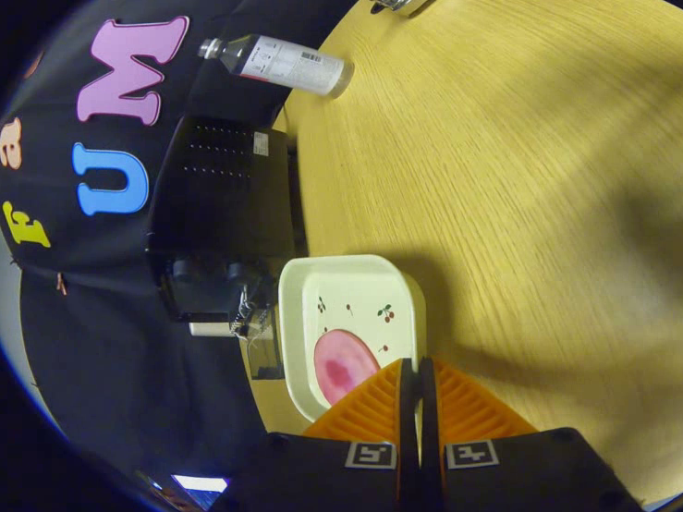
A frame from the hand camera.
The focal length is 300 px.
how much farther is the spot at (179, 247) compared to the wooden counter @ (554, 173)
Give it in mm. 175 mm
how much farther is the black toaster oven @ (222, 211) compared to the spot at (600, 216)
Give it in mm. 238 mm
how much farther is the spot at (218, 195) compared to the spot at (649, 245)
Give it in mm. 266 mm
